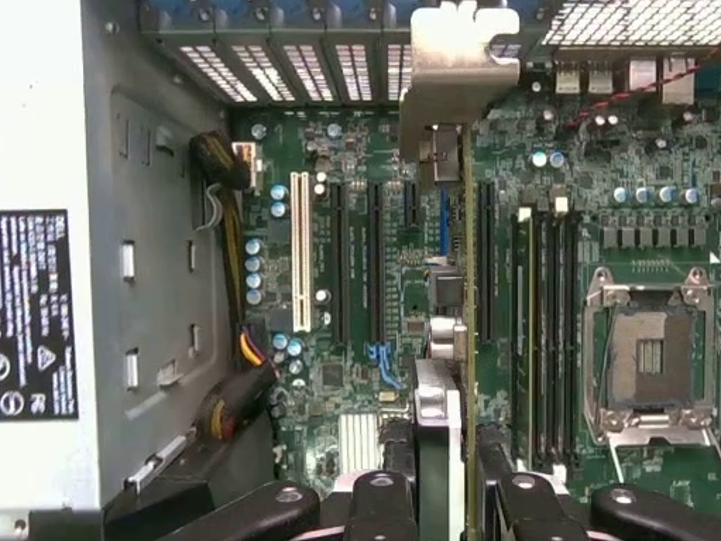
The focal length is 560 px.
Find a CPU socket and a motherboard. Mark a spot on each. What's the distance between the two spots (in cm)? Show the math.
CPU socket: at (646, 332), depth ≈ 31.9 cm
Motherboard: at (631, 219), depth ≈ 31.8 cm
Offset across the image ≈ 6.6 cm
Depth offset = 31.9 − 31.8 = 0.1 cm
Total distance = √(offset across the image² + depth offset²) = √(6.6² + 0.1²) = 6.6 cm
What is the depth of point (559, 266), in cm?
31.6
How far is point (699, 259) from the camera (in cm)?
32.0
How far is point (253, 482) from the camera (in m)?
0.262
